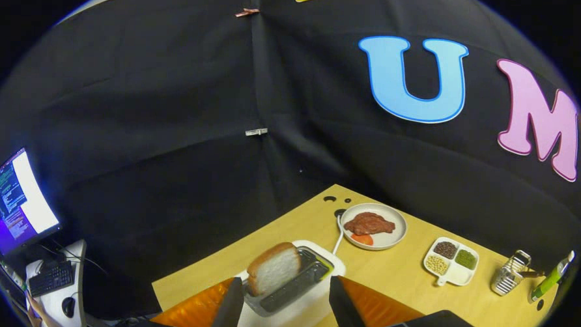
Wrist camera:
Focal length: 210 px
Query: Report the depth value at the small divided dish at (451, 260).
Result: 38.2 cm
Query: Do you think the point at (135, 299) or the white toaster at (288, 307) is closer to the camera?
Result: the white toaster at (288, 307)
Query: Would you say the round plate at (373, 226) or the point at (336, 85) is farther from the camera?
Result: the point at (336, 85)
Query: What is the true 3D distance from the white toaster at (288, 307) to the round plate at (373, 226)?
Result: 42.2 cm
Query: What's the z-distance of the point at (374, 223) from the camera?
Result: 57.7 cm
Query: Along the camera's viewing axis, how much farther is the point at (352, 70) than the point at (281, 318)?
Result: 42.9 cm
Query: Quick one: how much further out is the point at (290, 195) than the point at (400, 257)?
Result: 64.2 cm
